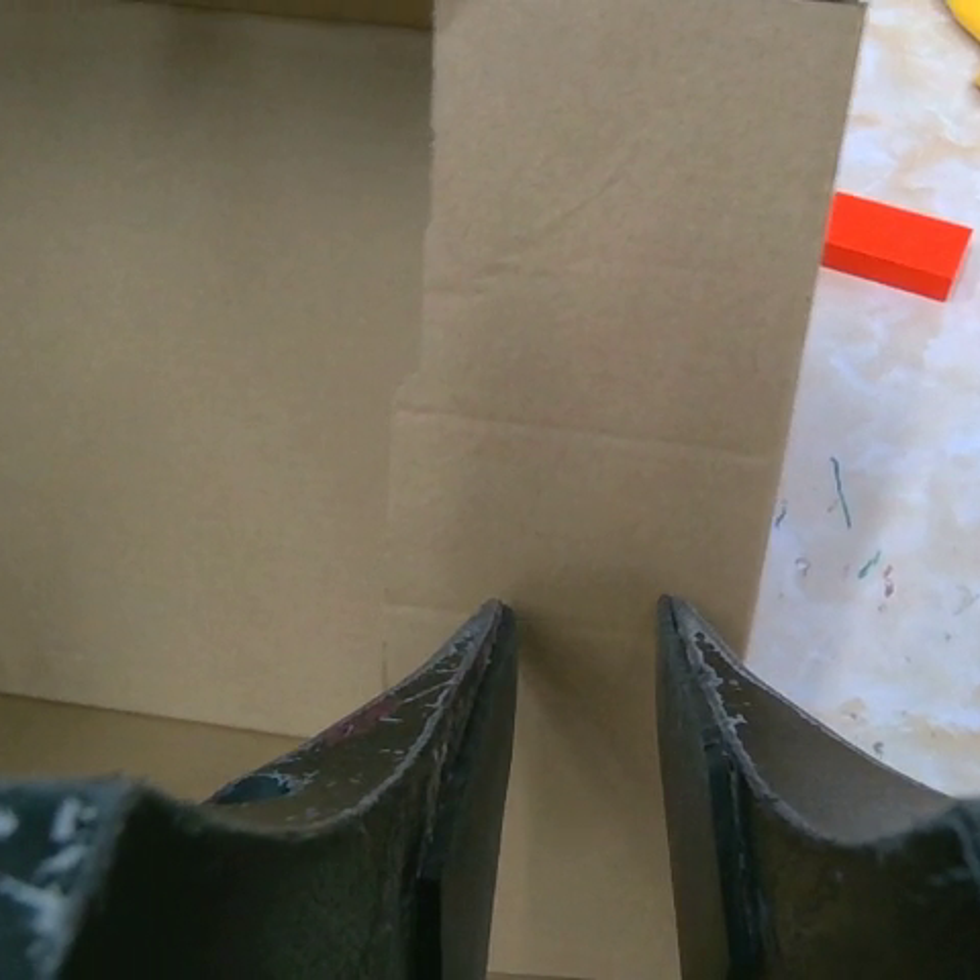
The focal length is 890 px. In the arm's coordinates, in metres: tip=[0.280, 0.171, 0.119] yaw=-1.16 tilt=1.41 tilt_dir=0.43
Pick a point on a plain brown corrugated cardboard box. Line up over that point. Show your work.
Plain brown corrugated cardboard box: pixel (190, 460)
Going straight down, the gripper lands at: (585, 617)
Error right in the image ≈ -0.095 m
Error up in the image ≈ 0.052 m
Image right, in the arm's axes = (cos(yaw), sin(yaw)) = (cos(-1.16), sin(-1.16)) = (0.399, -0.917)
Image up, in the arm's axes = (-sin(yaw), cos(yaw)) = (0.917, 0.399)
Move = error right × image right + error up × image up = -0.095 × (0.399, -0.917) + 0.052 × (0.917, 0.399) = (0.010, 0.108) m
Target = tip + move = (0.280, 0.171) + (0.010, 0.108) = (0.290, 0.279) m
Distance to move = √(0.010² + 0.108²) = 0.108 m
Lined up before the move (within 0.02 m)? 0.108 ≥ 0.02, so no
